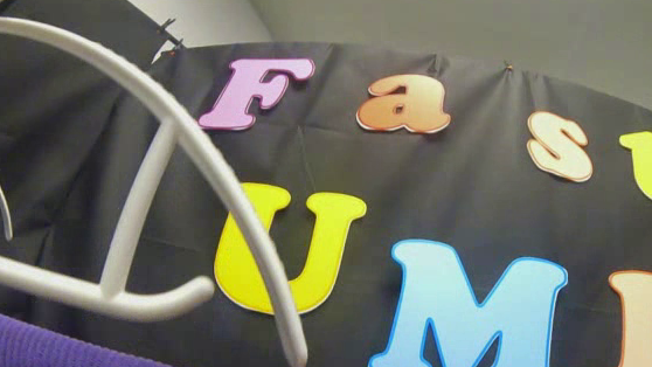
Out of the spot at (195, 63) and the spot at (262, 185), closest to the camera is the spot at (262, 185).
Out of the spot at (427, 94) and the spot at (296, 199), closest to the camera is the spot at (296, 199).
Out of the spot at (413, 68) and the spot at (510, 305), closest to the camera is the spot at (510, 305).
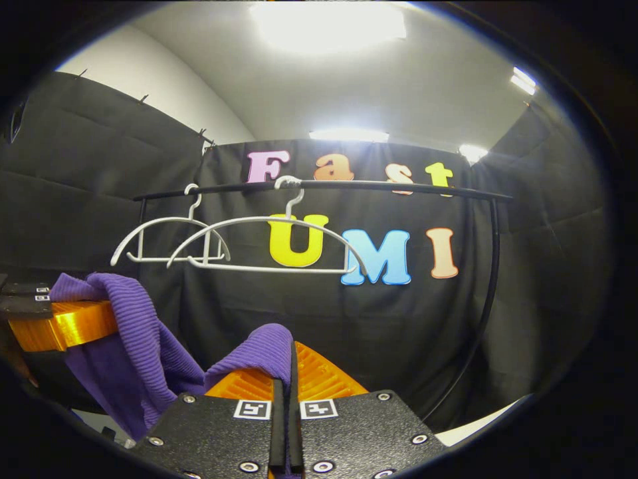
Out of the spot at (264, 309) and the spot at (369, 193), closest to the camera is the spot at (264, 309).
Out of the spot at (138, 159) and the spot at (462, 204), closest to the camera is the spot at (138, 159).
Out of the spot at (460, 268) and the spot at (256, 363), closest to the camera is the spot at (256, 363).
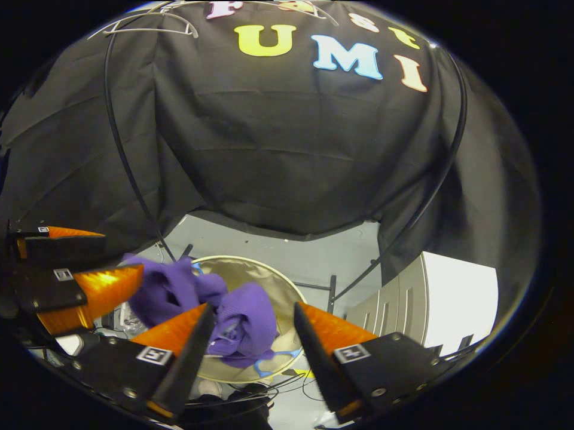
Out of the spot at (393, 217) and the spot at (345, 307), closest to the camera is the spot at (345, 307).
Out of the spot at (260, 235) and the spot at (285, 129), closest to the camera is the spot at (285, 129).
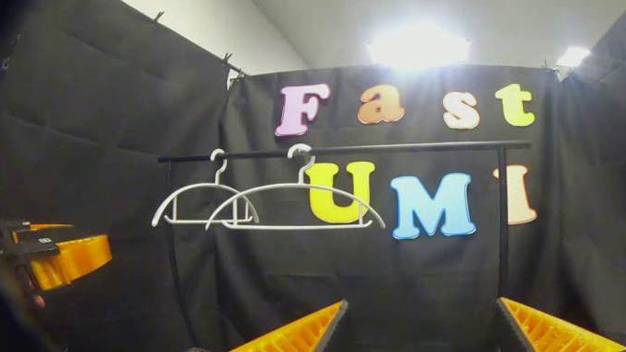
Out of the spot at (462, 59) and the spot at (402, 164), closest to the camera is the spot at (402, 164).
